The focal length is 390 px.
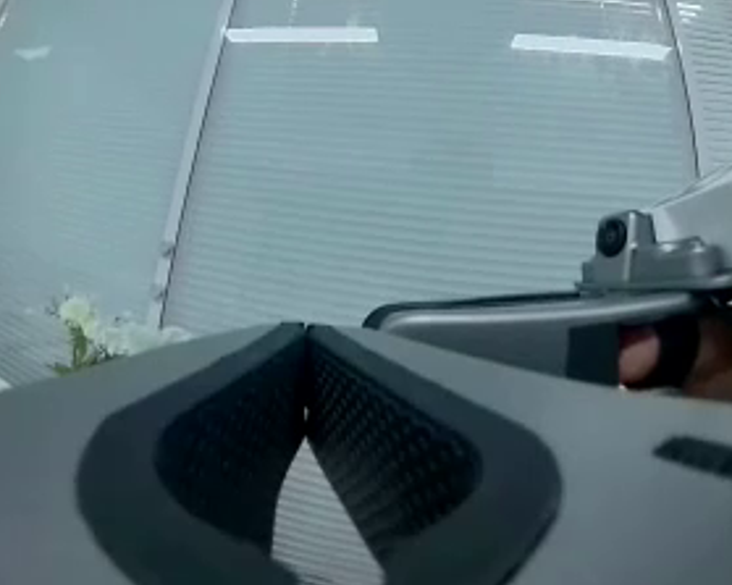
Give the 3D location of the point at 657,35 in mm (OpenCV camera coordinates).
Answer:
(664, -485, 653)

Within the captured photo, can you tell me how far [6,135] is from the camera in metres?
0.84

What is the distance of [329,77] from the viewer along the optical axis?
2.417 ft

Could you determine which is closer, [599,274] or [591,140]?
[599,274]

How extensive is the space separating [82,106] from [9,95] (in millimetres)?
378

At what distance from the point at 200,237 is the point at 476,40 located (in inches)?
28.21

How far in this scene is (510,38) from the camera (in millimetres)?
693

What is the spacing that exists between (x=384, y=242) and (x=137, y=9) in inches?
36.83

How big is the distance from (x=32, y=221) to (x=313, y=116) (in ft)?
2.65

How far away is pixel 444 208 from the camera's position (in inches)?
28.57

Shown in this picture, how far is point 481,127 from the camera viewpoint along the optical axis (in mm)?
711

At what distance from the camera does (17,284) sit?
2.770ft

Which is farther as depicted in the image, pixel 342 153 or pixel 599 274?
pixel 342 153

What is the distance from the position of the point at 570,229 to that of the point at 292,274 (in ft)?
1.71

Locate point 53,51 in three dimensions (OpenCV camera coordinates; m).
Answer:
(-0.953, -0.660, 0.812)

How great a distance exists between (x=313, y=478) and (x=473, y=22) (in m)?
0.94

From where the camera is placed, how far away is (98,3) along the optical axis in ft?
2.59

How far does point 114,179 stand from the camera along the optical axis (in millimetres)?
801

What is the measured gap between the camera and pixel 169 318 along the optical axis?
793mm

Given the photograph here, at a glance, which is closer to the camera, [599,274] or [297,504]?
[599,274]

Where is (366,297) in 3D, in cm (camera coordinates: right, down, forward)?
(0.0, 1.0, 74.6)
